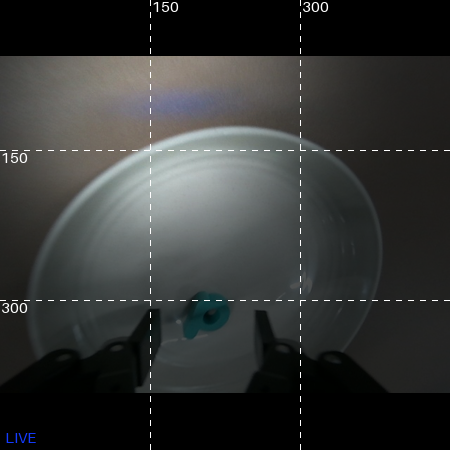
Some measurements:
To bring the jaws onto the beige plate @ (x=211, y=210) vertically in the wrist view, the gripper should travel 0.069 m up.
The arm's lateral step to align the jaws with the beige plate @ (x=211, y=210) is 0.002 m right.
